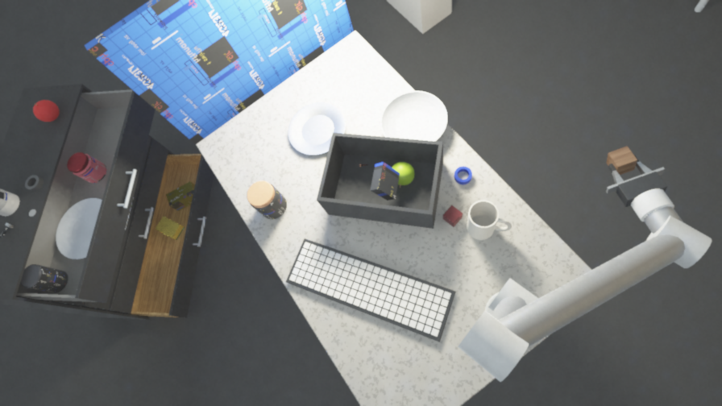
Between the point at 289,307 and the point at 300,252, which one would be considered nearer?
the point at 300,252

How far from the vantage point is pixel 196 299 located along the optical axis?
6.215ft

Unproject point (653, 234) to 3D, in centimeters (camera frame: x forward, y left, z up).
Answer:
(94.1, -63.4, -6.7)

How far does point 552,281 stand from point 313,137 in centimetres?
77.7

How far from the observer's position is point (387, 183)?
44.41 inches

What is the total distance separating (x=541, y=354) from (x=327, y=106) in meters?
1.156

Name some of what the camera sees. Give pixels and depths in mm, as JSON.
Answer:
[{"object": "bowl", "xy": [414, 117], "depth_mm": 1292}, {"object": "block", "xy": [622, 160], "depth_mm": 1020}, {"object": "mug", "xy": [484, 217], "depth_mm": 1149}]

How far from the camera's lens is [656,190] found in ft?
3.123

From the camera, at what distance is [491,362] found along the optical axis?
2.273 ft

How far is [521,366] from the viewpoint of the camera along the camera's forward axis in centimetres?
156.8

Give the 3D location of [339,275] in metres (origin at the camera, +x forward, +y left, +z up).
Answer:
(1.158, 0.057, -0.194)

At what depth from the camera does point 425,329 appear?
1.067 m

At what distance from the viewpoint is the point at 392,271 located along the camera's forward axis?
1136 mm

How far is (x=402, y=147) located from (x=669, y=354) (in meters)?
1.209

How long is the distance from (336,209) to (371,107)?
365mm

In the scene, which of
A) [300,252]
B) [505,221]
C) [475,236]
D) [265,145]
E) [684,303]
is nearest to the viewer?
[505,221]

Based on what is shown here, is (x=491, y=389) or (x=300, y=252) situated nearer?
(x=300, y=252)

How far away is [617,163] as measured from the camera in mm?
1021
